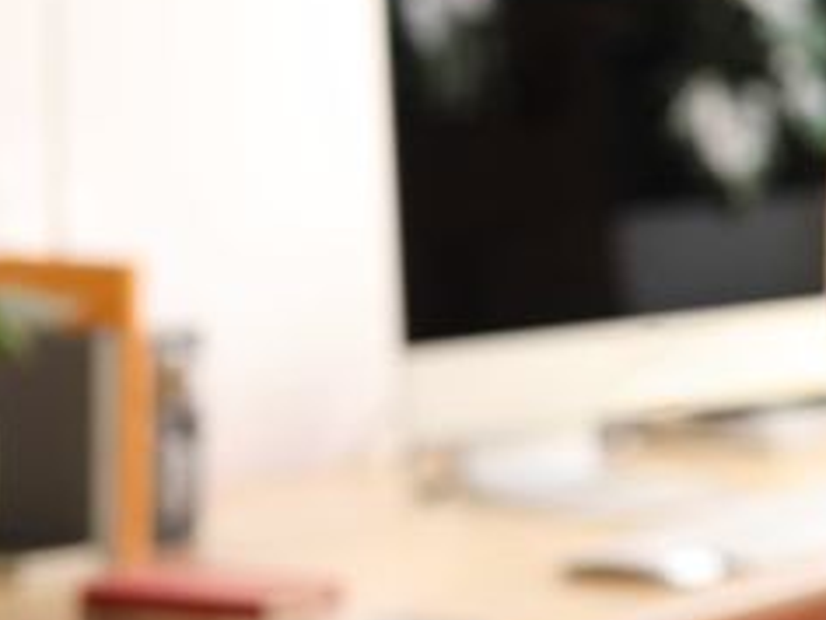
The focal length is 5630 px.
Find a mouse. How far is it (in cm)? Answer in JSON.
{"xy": [652, 565], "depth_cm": 410.9}
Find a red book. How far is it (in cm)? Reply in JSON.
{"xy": [211, 614], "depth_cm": 378.4}
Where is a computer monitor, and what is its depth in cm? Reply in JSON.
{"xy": [614, 162], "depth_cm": 457.1}
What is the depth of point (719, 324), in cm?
466.2
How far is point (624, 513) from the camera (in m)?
4.38
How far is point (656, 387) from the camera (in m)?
4.61
